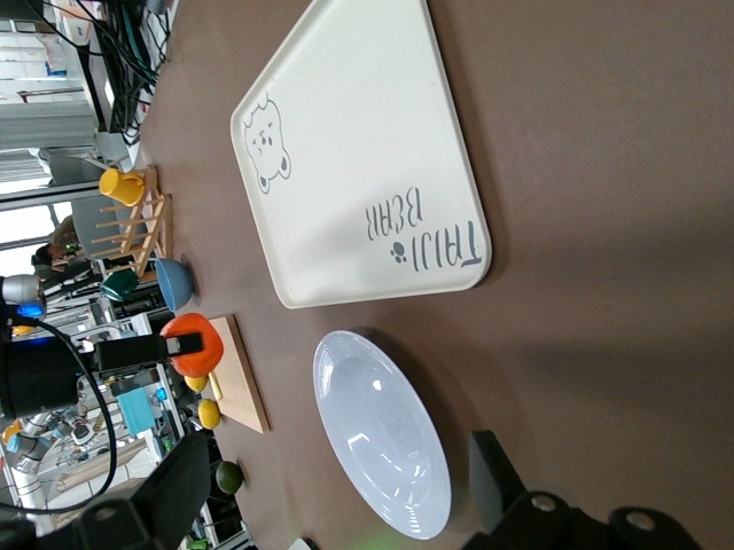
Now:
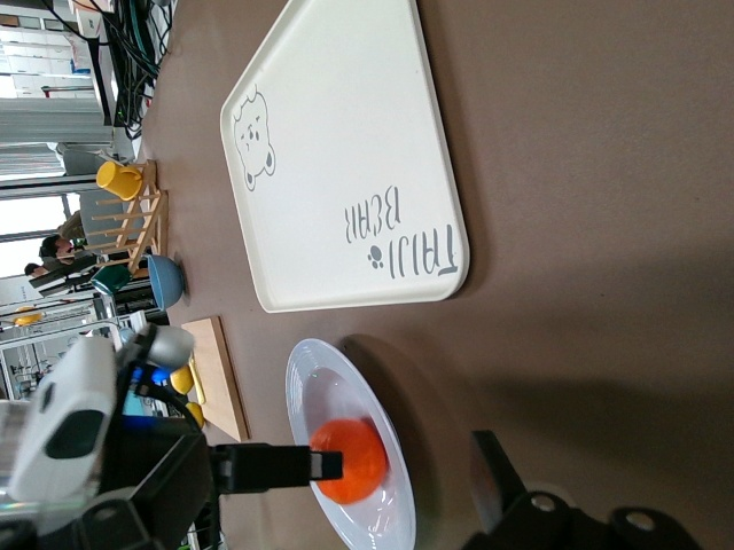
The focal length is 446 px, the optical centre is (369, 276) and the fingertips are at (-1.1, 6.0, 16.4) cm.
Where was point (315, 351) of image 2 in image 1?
[344, 341]
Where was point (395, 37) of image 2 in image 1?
[411, 52]
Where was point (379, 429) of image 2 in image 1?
[410, 408]
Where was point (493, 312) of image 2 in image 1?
[515, 297]
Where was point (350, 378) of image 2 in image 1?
[379, 364]
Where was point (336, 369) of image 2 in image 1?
[365, 357]
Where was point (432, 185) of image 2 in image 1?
[453, 185]
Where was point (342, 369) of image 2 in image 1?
[371, 357]
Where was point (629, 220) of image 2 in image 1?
[636, 212]
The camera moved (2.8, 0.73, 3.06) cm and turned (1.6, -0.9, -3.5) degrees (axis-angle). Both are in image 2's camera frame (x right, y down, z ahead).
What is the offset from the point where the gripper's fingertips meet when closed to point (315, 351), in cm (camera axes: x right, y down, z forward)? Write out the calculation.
Match in image 1: (344, 341)
Lens distortion: small
Corrected for the turn = (344, 341) rotated by (-1.6, 0.9, 3.5) degrees = (347, 352)
Disparity in x = 347 - 315 = 32 px
Pixels from centre = 347 - 369 = -22 px
Depth = (focal length · move right - pixels from centre · move ahead) / disparity = (446 · 2.8 - (-22) · 3.06) / 32 = (1248.8 - (-67.32)) / 32 = 1316.12 / 32 = 41.1 cm
Right of the camera = (x - centre x) · depth / focal length = (315 - 369) · 41.1 / 446 = -5.0 cm
Down from the camera = (y - centre y) · depth / focal length = (351 - 276) · 41.1 / 446 = 6.9 cm
Offset = (right, down, depth) - fingertips = (-5.0, 6.9, 41.1) - (-1.1, 6.0, 16.4) = (-3.9, 0.9, 24.7) cm
Between the fingers? no
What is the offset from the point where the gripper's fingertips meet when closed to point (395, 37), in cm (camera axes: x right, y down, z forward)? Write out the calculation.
Match in image 1: (411, 52)
Lens distortion: small
Corrected for the turn = (411, 52) rotated by (-1.6, 0.9, 3.5) degrees = (431, 70)
Disparity in x = 431 - 395 = 36 px
Pixels from centre = 431 - 369 = 62 px
Depth = (focal length · move right - pixels from centre · move ahead) / disparity = (446 · 2.8 - 62 · 3.06) / 36 = (1248.8 - 189.72) / 36 = 1059.08 / 36 = 29.4 cm
Right of the camera ≈ 1.7 cm
Down from the camera ≈ -16.0 cm
Offset = (right, down, depth) - fingertips = (1.7, -16.0, 29.4) - (-1.1, 6.0, 16.4) = (2.8, -22.0, 13.0) cm
Between the fingers? no
